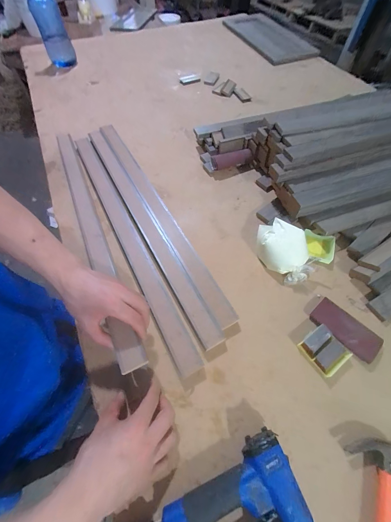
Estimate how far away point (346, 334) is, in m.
0.397
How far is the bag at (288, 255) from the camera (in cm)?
47.0
